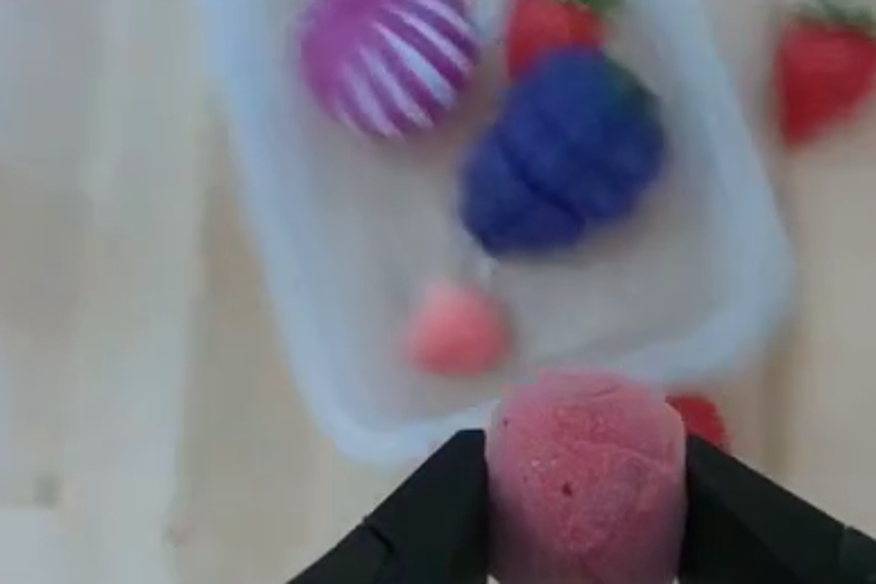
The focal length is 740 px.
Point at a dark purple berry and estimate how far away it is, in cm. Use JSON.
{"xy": [564, 148], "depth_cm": 18.8}
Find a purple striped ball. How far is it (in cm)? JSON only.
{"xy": [388, 39], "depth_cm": 19.9}
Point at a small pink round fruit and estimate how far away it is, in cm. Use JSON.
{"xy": [582, 483], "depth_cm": 9.0}
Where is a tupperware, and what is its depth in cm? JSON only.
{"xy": [666, 272], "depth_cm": 22.4}
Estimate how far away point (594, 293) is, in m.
0.226
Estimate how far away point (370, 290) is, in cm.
24.0
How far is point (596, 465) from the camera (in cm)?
9.1
